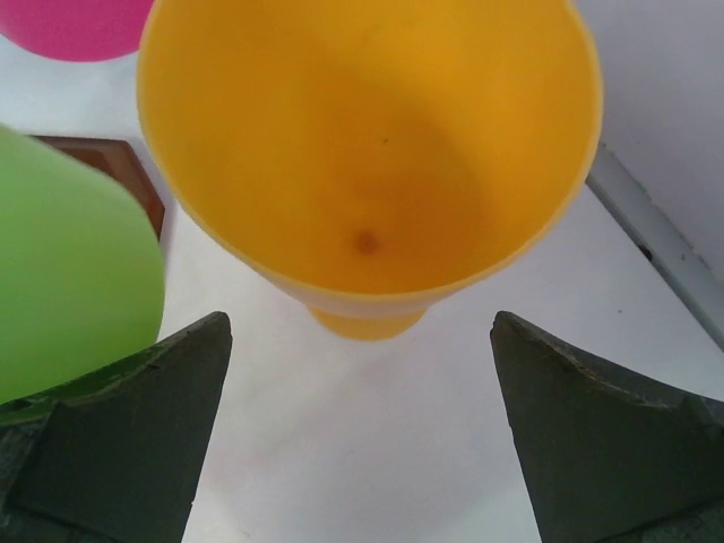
What's the depth of the point at 239,40 in this frame in centimeters? Return JSON. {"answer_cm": 10.0}
How far is it from the point at 438,121 over to the point at 239,40 in centimeters? Return JSON. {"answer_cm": 6.0}
Would you say the point at 438,121 sits under 29 centimeters away from the camera? Return JSON. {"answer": true}
